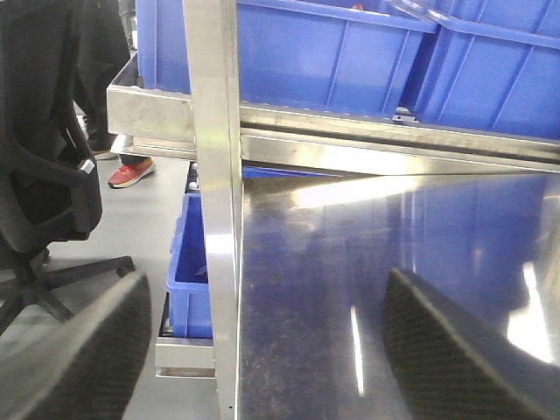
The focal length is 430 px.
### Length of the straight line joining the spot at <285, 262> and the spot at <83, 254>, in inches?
54.4

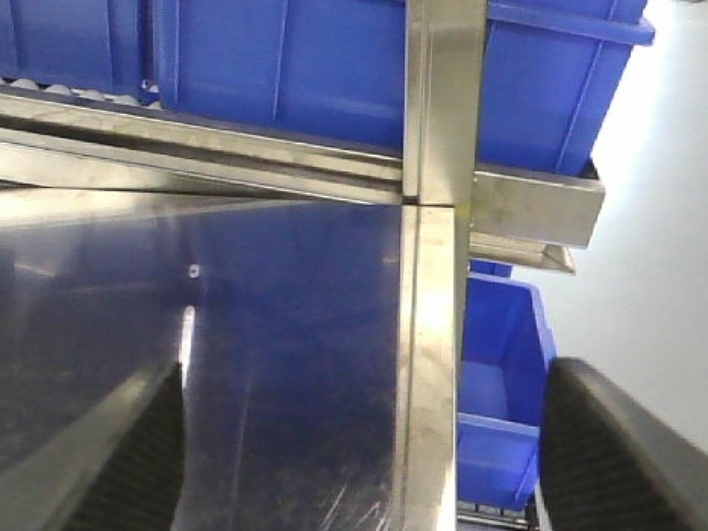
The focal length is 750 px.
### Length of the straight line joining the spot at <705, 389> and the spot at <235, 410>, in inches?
59.0

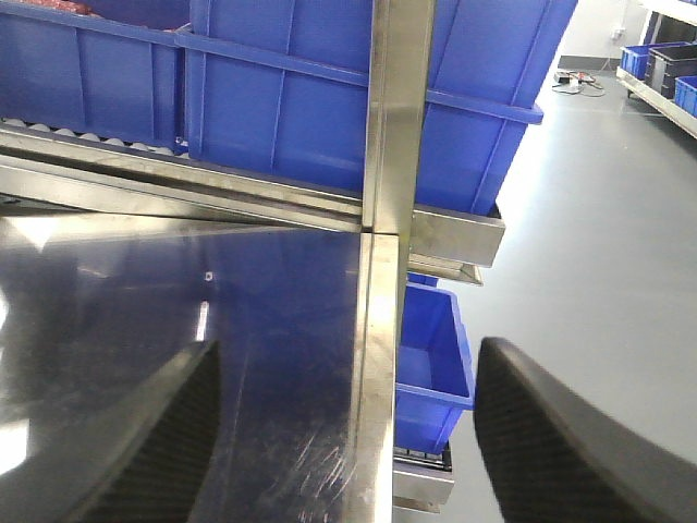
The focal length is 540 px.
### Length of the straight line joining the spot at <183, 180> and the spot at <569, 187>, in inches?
101.9

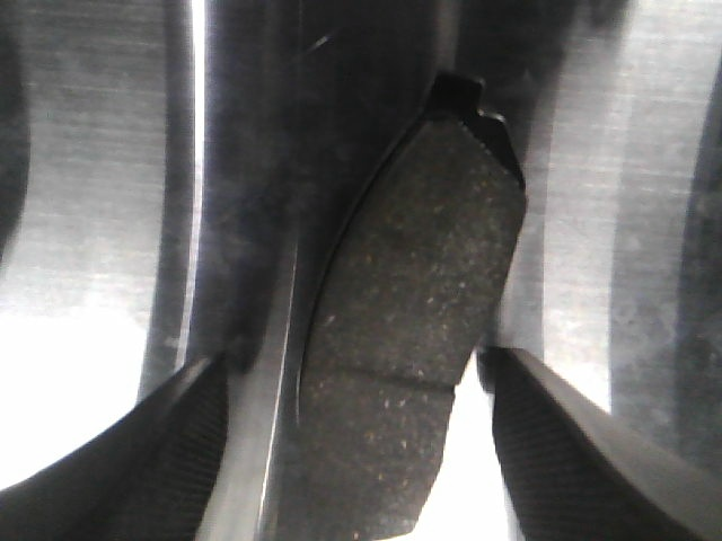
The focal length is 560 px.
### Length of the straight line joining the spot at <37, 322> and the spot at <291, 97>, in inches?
3.7

